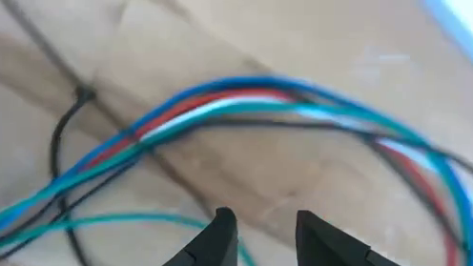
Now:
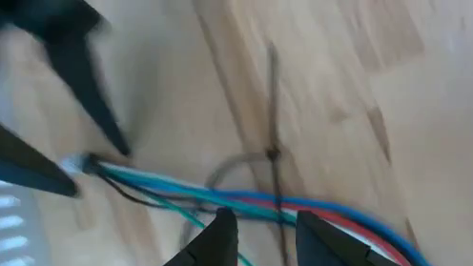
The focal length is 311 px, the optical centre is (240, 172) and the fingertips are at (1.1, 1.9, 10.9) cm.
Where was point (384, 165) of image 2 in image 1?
[190, 26]
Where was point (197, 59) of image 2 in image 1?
out of view
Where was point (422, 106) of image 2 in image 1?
out of view
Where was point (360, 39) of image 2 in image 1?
out of view
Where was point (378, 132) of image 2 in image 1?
[161, 0]
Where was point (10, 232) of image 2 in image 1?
out of view
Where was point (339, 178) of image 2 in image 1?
[162, 68]
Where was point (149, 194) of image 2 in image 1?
out of view
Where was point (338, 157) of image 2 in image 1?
[147, 49]
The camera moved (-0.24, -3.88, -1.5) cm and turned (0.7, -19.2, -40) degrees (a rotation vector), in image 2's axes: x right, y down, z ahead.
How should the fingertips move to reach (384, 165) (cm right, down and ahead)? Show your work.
Same point in image 1: (190, 26)
Lens distortion: small
Corrected for the turn = (190, 26) rotated by (-0.7, 19.2, 40) degrees = (397, 61)
Shift in y = 61 - 165 = -104 px
Pixels from centre = 61 - 172 = -111 px
Depth = (focal length × move down - pixels from centre × move ahead) / shift = (311 × (-3.88) - (-111) × (-1.5)) / (-104) = (-1206.68 - 166.5) / (-104) = -1373.18 / (-104) = 13.2 cm
Right of the camera = (x - centre x) × depth / focal length = (384 - 240) × 13.2 / 311 = 6.1 cm
Down from the camera = (y - centre y) × depth / focal length = (165 - 172) × 13.2 / 311 = -0.3 cm
Offset = (right, down, depth) - fingertips = (6.1, -0.3, 13.2) - (1.1, 1.9, 10.9) = (5.0, -2.2, 2.3) cm
Between the fingers? no
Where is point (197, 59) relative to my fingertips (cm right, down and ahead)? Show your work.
Same point in image 1: out of view, so can't triangulate
Estimated depth ≈ 16.3 cm
Right of the camera = (x - centre x) × depth / focal length = (197 - 240) × 16.3 / 311 = -2.3 cm
Down from the camera = (y - centre y) × depth / focal length = (59 - 172) × 16.3 / 311 = -5.9 cm
Offset = (right, down, depth) - fingertips = (-2.3, -5.9, 16.3) - (1.1, 1.9, 10.9) = (-3.4, -7.8, 5.4) cm
Between the fingers? no
